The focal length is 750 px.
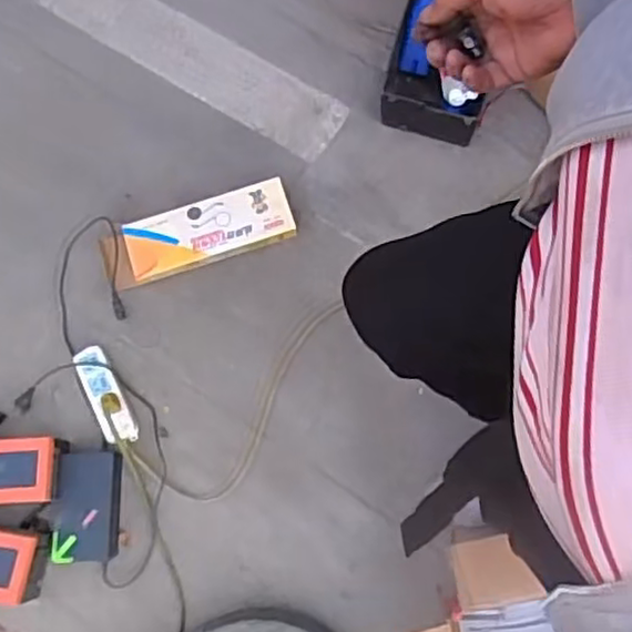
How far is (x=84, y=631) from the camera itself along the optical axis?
1275 millimetres

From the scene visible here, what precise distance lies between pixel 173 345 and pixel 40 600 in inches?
17.93

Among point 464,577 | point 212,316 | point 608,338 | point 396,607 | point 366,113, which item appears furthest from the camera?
point 366,113

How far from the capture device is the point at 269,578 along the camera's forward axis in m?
1.280

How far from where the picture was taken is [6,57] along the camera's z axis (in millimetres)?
1563

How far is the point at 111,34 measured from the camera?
1.580 meters

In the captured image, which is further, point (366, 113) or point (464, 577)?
point (366, 113)

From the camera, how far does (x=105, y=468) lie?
1.320 metres

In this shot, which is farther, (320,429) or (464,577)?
(320,429)

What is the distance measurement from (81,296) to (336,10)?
2.750 feet

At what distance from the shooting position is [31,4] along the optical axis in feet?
5.271

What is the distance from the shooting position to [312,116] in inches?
60.06

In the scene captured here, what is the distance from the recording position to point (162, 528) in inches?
51.06

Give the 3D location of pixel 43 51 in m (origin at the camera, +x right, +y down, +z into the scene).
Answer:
(-0.580, -0.566, 1.574)

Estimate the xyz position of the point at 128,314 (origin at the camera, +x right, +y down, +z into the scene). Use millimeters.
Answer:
(-345, -7, 1405)

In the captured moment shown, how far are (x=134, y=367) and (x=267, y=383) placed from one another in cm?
24.2

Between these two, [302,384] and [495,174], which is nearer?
[302,384]

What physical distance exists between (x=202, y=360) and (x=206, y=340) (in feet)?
0.123

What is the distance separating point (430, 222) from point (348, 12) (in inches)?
21.41

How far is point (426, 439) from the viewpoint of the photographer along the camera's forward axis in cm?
132.9

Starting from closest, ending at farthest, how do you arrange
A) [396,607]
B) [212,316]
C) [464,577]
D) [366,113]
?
[464,577] < [396,607] < [212,316] < [366,113]

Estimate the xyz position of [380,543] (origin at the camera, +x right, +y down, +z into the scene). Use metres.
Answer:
(0.110, 0.375, 1.290)

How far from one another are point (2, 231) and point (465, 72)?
1184mm
